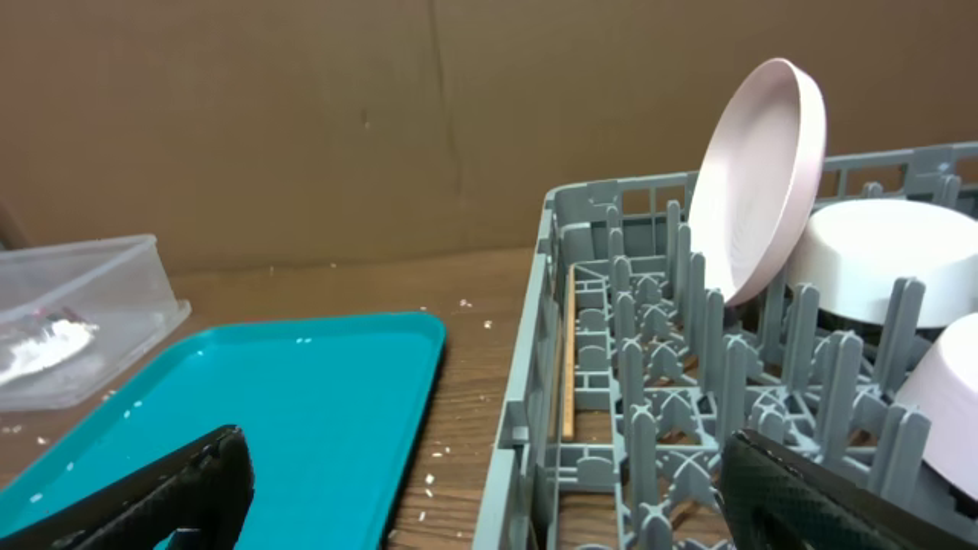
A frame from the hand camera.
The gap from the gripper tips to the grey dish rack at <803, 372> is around thirty centimetres.
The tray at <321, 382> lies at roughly forty-four centimetres from the camera.
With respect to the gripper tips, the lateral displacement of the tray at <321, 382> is fifteen centimetres to the left.
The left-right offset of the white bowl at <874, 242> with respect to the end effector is twenty-five centimetres to the right.
